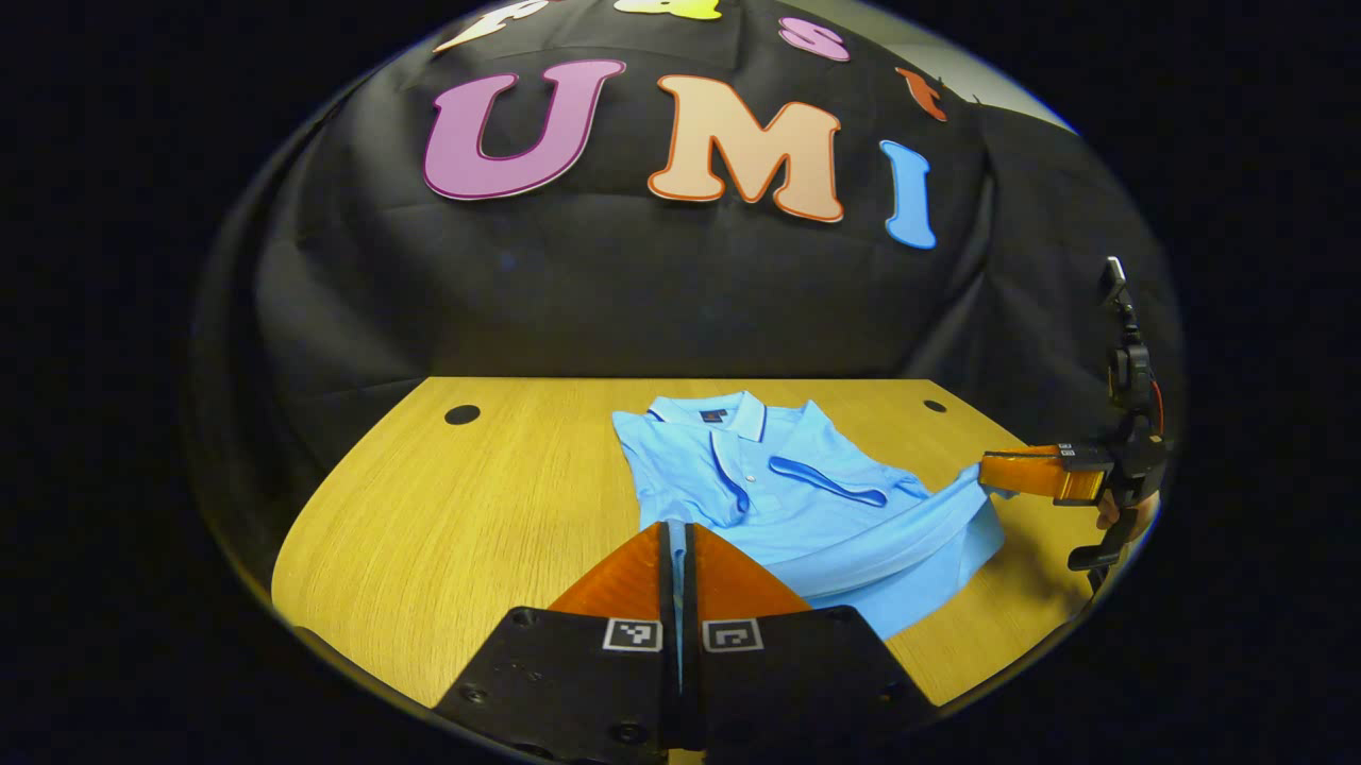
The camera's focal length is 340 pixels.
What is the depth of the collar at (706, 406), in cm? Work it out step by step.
Actual size ≈ 15.0 cm
Edges: (662, 397), (765, 419)
Size in pixels = √((765 − 662)² + (419 − 397)²) = 105 px
Depth = focal length × actual size ÷ size in pixels = 340 × 15.0 ÷ 105 = 48.6 cm
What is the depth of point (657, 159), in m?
0.371
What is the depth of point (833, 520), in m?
0.272
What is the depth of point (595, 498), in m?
0.291
